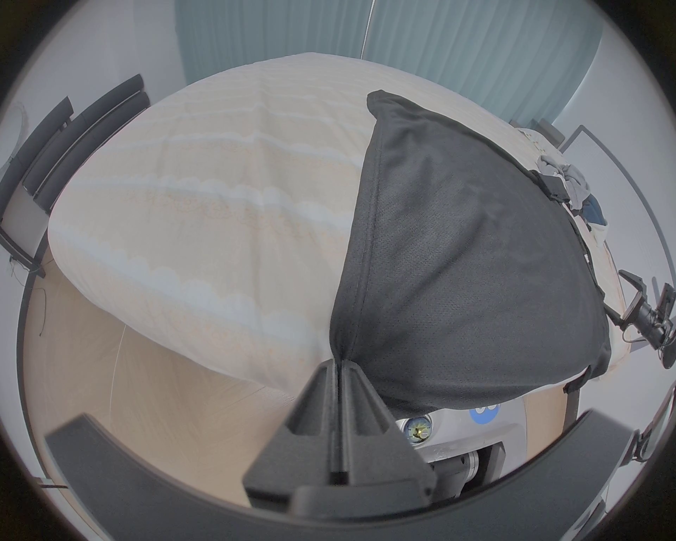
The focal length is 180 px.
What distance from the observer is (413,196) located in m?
0.139

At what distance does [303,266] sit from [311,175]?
82 millimetres

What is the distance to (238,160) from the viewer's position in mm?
134

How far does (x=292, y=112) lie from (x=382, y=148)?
0.441 ft

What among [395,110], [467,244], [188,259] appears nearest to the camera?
[188,259]

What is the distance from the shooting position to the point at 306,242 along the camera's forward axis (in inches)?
4.39

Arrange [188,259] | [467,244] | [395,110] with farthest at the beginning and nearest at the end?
[395,110] → [467,244] → [188,259]

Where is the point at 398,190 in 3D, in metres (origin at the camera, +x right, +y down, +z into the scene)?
(0.050, -0.065, 0.139)

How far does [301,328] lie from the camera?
0.093 meters

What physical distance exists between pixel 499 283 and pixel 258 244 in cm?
18.0

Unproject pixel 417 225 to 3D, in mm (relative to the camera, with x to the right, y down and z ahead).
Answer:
(59, -33, 126)

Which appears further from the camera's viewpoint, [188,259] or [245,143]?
[245,143]

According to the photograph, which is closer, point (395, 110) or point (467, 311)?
point (467, 311)

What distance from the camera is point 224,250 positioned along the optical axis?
0.329 feet

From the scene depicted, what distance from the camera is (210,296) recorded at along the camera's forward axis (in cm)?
9.0

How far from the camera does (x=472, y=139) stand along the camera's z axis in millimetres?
247

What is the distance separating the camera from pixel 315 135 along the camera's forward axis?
166 mm

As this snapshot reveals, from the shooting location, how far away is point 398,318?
10.0 cm

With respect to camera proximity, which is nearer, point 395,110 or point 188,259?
point 188,259

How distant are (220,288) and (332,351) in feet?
0.233

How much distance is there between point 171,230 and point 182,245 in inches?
0.74

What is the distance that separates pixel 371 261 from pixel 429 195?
0.089 m

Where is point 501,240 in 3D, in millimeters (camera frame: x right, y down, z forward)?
(156, -29, 136)
